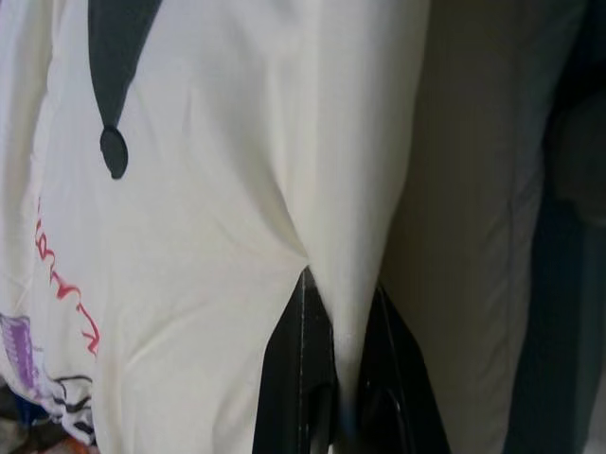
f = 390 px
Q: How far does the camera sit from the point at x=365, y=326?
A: 7.4 centimeters.
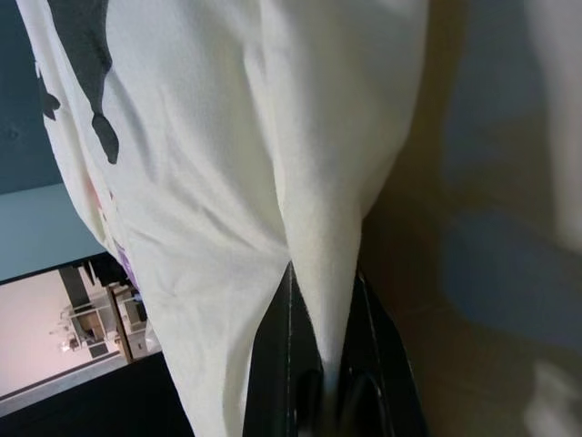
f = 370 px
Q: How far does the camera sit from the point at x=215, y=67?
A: 8.7 centimeters.
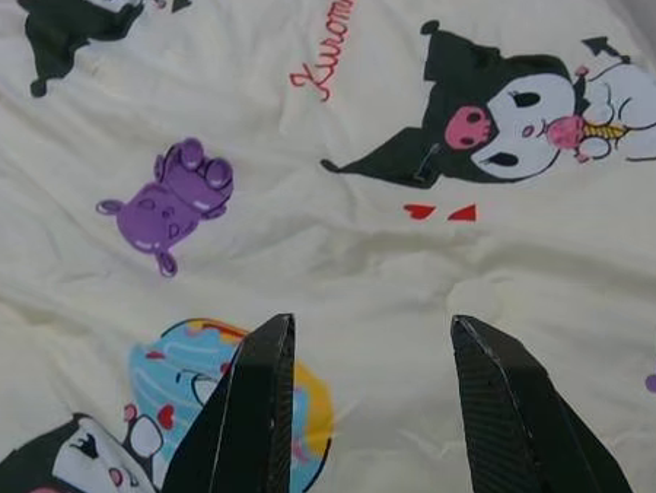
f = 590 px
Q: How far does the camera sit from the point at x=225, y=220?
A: 45.9 centimeters.
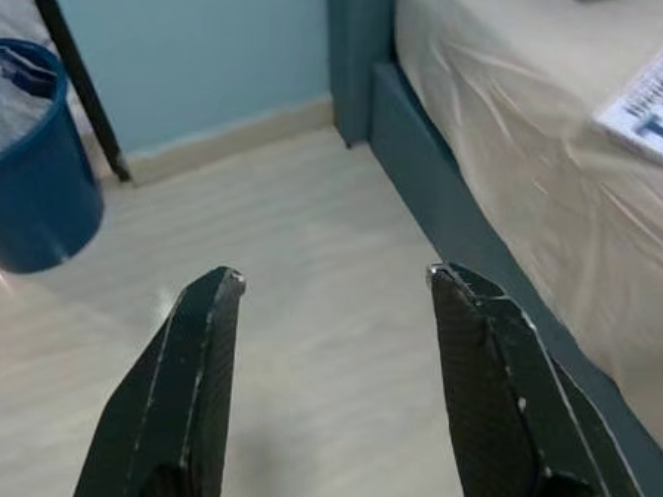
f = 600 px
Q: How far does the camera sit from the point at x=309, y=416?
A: 82.1 centimeters.
